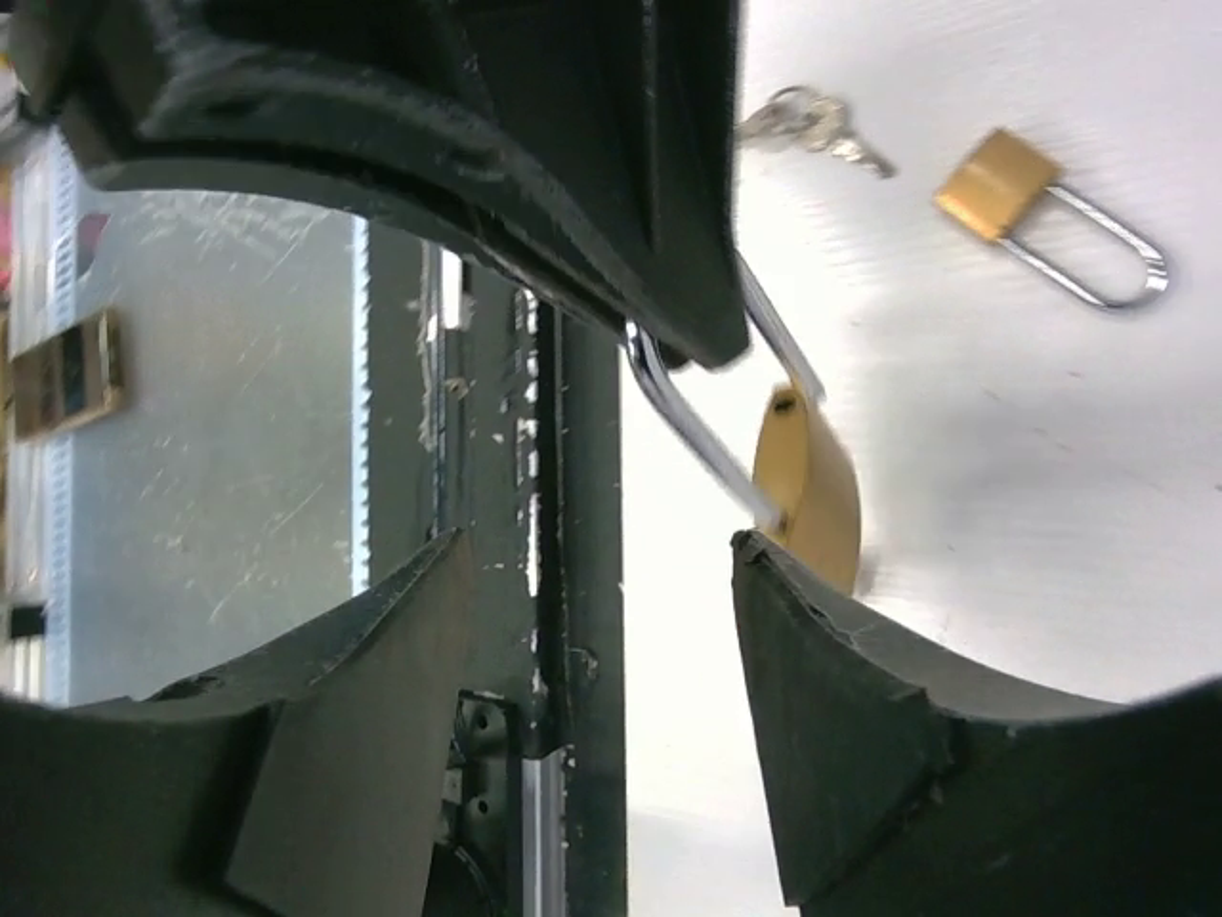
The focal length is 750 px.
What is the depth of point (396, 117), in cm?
9.5
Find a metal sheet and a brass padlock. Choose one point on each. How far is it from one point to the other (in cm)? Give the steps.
Metal sheet: pixel (1033, 438), depth: about 24.5 cm
Brass padlock: pixel (1003, 180), depth: about 24.1 cm
Offset in the image plane: about 8.5 cm
Depth offset = 24.5 - 24.1 = 0.4 cm
Total distance = sqrt(offset in the image plane^2 + depth offset^2) = sqrt(8.5^2 + 0.4^2) = 8.5 cm
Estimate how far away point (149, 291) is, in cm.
53.2
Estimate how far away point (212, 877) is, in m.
0.06
